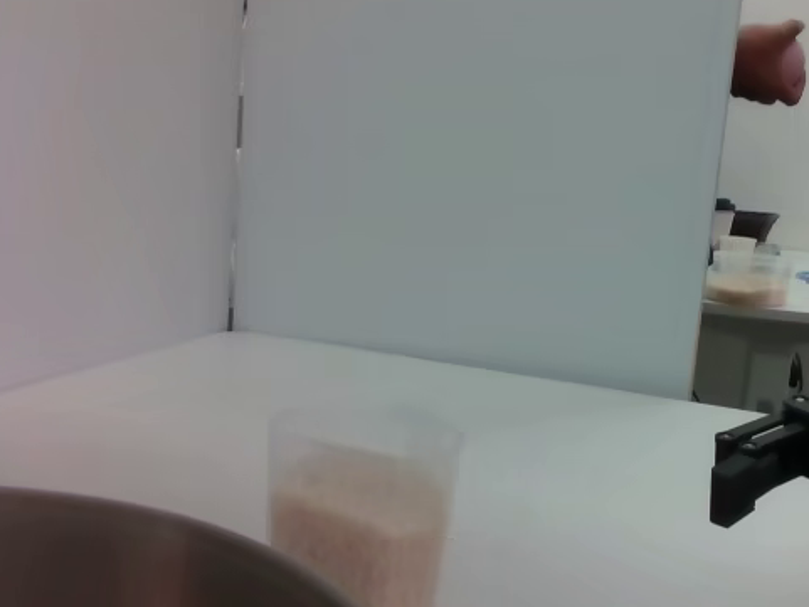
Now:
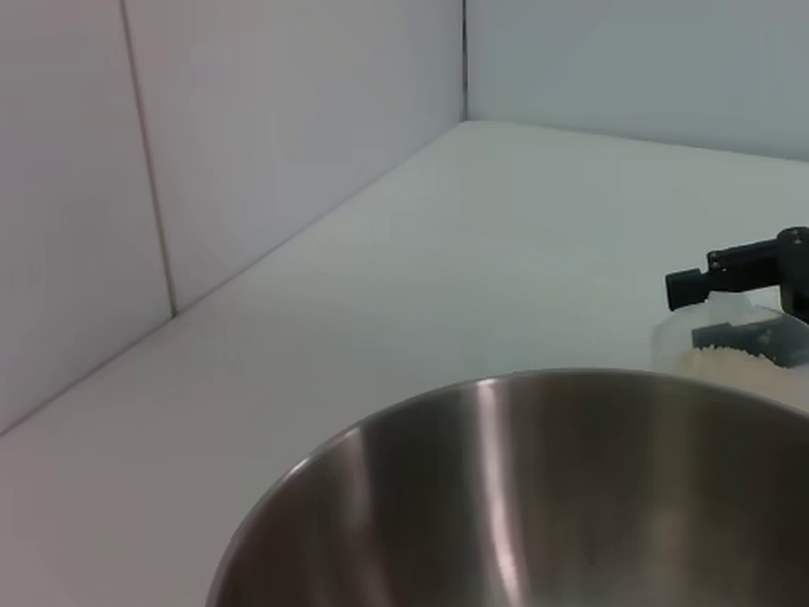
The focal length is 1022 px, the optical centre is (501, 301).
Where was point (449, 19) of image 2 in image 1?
[212, 224]
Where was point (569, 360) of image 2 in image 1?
[227, 511]
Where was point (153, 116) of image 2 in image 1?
out of view
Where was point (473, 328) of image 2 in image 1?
[131, 481]
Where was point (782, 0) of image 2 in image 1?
[531, 223]
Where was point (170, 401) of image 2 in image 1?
out of view
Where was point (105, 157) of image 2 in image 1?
out of view
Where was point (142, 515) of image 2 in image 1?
out of view
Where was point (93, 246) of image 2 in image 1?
out of view
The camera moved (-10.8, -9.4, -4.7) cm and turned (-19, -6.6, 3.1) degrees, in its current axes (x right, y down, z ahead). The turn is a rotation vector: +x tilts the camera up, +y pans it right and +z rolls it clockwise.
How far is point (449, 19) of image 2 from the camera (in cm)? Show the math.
Same point in image 1: (212, 224)
Lens distortion: small
Without the rotation = (212, 224) rotated by (19, 6.6, -3.1) degrees = (305, -118)
Shift in x = 305 - 449 = -144 px
Pixels from centre = 305 - 501 = -196 px
Depth = (focal length * move right - pixels from centre * move ahead) / shift = (1022 * (-10.8) - (-196) * (-4.7)) / (-144) = (-11037.6 - 921.2) / (-144) = -11958.8 / (-144) = 83.0 cm
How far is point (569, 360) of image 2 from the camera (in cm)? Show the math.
Same point in image 1: (227, 511)
Lens distortion: small
Without the rotation = (227, 511) rotated by (19, 6.6, -3.1) degrees = (356, 178)
Shift in x = 356 - 569 = -213 px
Pixels from centre = 356 - 501 = -145 px
Depth = (focal length * move right - pixels from centre * move ahead) / shift = (1022 * (-10.8) - (-145) * (-4.7)) / (-213) = (-11037.6 - 681.5) / (-213) = -11719.1 / (-213) = 55.0 cm
